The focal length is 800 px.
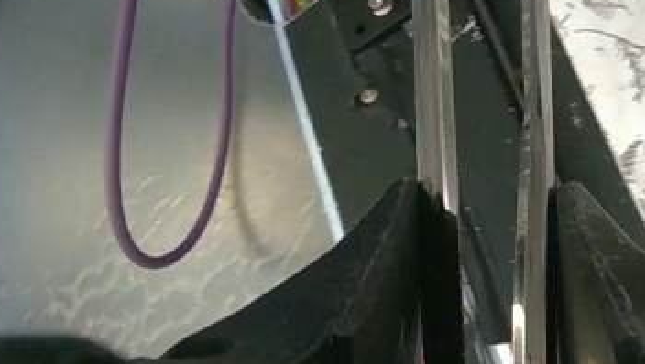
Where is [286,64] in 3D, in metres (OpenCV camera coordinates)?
(-0.020, -0.074, 0.509)

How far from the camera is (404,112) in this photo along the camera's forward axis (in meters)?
0.440

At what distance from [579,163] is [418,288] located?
275 mm

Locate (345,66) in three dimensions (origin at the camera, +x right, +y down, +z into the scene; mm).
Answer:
(15, -69, 474)

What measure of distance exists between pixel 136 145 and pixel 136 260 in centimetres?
8.2

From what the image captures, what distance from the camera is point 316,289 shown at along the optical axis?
96 mm

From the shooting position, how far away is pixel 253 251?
0.501 meters

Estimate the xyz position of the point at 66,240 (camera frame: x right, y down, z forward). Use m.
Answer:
(-0.177, 0.039, 0.625)

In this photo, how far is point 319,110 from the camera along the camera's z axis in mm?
481

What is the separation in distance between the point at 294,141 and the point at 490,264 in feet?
0.514

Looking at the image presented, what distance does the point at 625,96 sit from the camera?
0.360 meters

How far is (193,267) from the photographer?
533 millimetres

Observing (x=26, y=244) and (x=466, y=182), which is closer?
(x=466, y=182)

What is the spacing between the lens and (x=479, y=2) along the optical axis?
1.396 feet

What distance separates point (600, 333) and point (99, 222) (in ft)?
1.821

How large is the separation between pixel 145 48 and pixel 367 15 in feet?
0.681

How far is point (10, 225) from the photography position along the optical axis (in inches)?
26.64

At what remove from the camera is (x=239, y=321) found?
89mm

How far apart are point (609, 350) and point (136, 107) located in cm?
55.7
